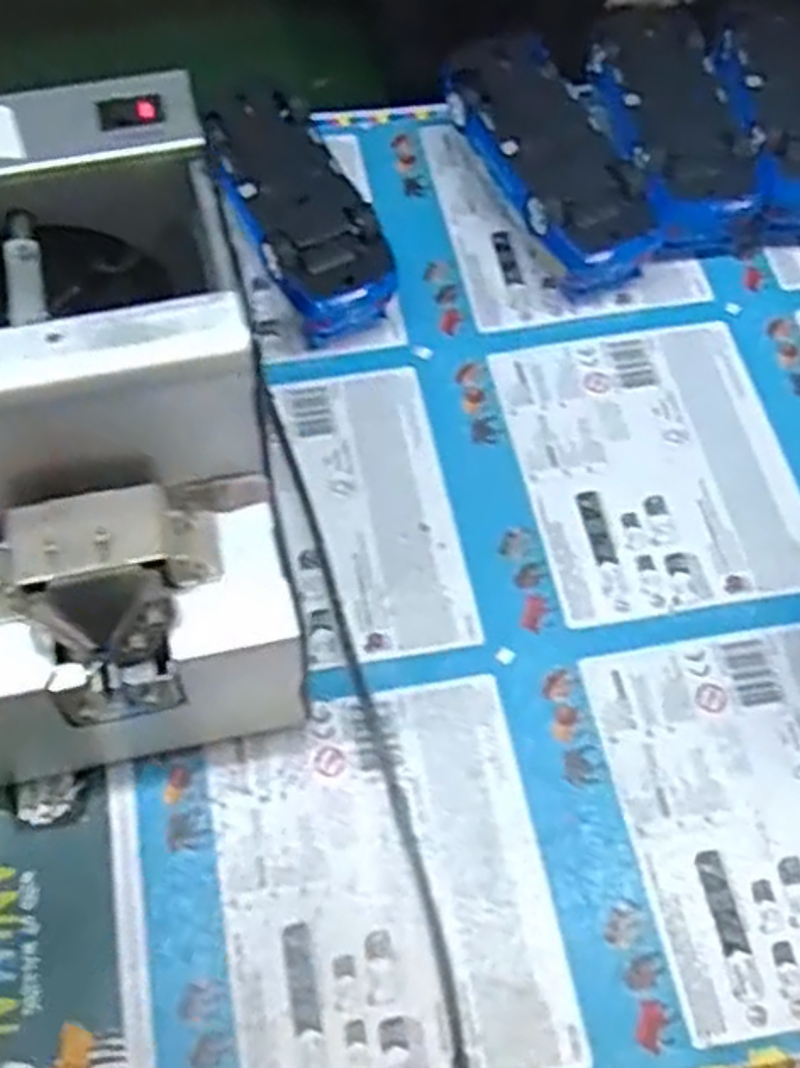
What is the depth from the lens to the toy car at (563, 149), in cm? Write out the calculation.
Edges: (471, 45), (631, 280)
Real size across the view ≈ 13.0 cm
Size in pixels = √((631 - 471)² + (280 - 45)²) = 284 px
Focal length ≈ 1070 px
Distance from the camera = focal length × real size / size in pixels = 1070 × 13.0 / 284 = 49.0 cm
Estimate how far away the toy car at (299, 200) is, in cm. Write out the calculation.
Edges: (237, 90), (366, 329)
Real size across the view ≈ 12.1 cm
Size in pixels = √((366 - 237)² + (329 - 90)²) = 272 px
Distance from the camera = focal length × real size / size in pixels = 1070 × 12.1 / 272 = 47.6 cm
